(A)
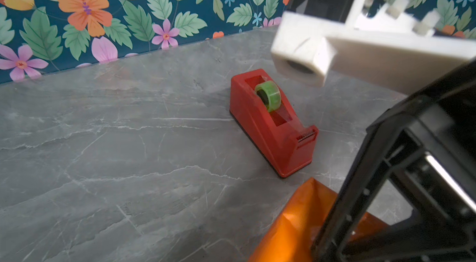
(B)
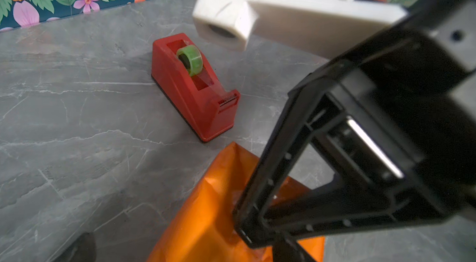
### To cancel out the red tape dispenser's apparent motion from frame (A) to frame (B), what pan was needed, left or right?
Left

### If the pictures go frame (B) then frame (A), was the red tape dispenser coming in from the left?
Yes

